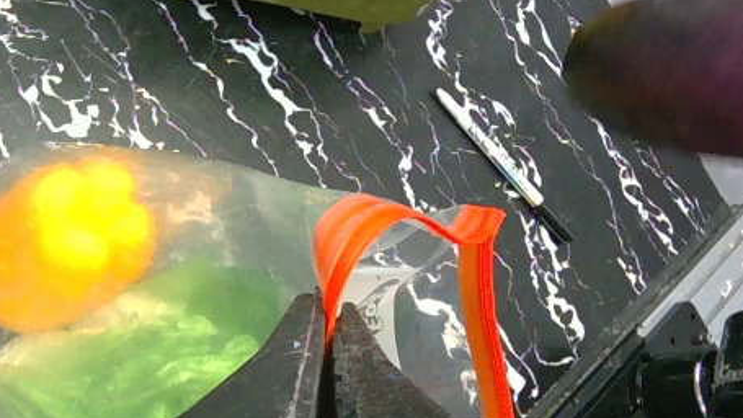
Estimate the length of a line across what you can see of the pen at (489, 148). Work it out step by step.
Physical span ~ 16.4 cm
Edges: (437, 89), (571, 239)
Apparent span = sqrt((571 - 437)**2 + (239 - 89)**2) = 201 px
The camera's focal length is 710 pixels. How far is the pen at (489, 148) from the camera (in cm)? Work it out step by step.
Distance = focal length * physical span / apparent span = 710 * 16.4 / 201 = 57.9 cm
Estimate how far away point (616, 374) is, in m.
0.556
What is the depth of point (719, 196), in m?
0.702
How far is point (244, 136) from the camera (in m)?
0.450
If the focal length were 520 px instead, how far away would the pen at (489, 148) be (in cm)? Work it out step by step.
Distance = focal length * physical span / apparent span = 520 * 16.4 / 201 = 42.4 cm
